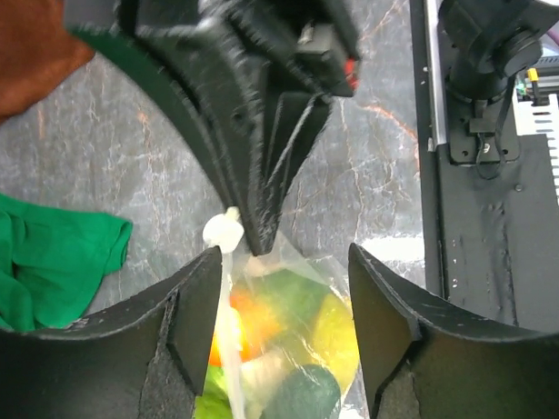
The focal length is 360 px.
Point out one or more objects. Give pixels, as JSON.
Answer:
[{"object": "zipper", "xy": [230, 354]}]

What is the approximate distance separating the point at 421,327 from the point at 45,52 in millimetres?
648

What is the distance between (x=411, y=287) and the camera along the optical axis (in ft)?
0.32

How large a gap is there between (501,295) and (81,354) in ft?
1.28

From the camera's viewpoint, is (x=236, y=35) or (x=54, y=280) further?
(x=54, y=280)

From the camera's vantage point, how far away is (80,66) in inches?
22.07

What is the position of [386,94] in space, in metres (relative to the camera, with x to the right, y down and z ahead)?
(0.131, -0.140, 0.432)

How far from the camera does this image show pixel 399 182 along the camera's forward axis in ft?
1.31

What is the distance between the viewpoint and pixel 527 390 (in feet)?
0.14

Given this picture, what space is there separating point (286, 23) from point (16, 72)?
58.1 cm

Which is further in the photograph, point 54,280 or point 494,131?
point 54,280

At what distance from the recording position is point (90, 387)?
0.182 ft

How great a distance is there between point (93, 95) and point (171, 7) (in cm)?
53.9

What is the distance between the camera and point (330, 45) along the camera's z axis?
11.8cm

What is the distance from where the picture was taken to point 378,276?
106 millimetres

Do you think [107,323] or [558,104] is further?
[558,104]

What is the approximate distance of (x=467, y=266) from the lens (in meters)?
0.36

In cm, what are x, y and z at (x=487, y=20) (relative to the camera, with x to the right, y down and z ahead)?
(16.9, -15.4, 28.2)
